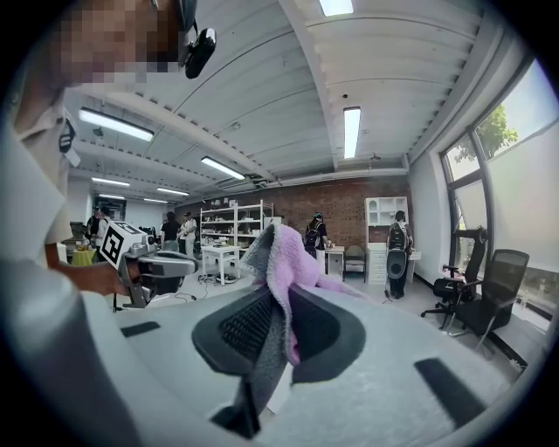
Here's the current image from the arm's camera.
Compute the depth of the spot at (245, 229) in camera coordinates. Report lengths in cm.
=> 434.5cm
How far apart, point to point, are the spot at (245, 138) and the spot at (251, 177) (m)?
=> 1.875m
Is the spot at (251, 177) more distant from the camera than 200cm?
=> Yes
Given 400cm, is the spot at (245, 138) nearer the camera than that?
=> Yes
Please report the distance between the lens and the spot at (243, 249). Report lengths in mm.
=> 3879mm
